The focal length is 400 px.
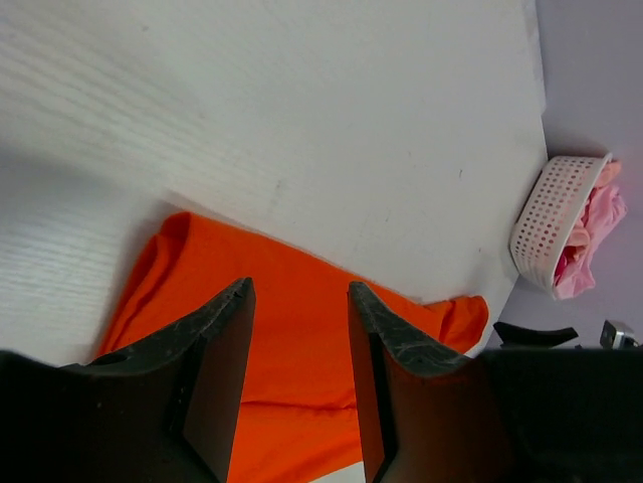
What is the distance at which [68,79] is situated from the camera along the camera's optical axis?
143 mm

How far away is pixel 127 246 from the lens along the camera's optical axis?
182 millimetres

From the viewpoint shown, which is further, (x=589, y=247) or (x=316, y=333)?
(x=589, y=247)

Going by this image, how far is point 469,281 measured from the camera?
62.3cm

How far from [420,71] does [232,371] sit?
27.8 cm

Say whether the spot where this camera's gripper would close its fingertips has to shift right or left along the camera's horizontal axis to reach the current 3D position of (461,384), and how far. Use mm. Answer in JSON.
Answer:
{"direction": "right", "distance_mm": 21}

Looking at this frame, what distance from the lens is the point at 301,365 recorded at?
324mm

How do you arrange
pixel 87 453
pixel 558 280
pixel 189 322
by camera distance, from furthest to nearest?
pixel 558 280 > pixel 189 322 > pixel 87 453

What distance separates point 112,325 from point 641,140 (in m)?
0.744

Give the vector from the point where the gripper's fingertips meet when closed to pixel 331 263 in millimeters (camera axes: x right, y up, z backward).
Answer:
(19, 3, -164)

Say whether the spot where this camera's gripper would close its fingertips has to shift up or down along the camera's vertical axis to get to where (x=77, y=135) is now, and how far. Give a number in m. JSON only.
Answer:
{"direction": "up", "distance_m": 0.059}

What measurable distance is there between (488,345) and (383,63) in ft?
2.709

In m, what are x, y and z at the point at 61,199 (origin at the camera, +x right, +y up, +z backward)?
(-0.100, 0.018, -0.155)

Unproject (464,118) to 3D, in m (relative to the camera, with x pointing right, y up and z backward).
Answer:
(0.152, 0.128, -0.395)

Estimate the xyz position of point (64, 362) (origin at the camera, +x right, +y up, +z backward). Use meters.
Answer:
(-0.115, -0.054, -0.180)

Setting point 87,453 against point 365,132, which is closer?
point 87,453

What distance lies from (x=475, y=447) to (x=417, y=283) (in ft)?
1.420

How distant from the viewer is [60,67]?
140 mm

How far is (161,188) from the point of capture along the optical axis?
18.5 cm

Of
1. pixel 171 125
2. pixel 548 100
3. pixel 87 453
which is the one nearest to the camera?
pixel 87 453

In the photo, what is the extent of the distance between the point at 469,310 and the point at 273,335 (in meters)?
0.412

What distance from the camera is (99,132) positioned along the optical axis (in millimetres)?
157

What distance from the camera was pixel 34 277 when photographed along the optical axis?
0.158m

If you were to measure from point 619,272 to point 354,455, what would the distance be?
747 mm

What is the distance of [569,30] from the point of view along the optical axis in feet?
1.496

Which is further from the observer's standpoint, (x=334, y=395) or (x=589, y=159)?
(x=589, y=159)

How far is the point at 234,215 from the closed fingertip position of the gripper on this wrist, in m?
0.091
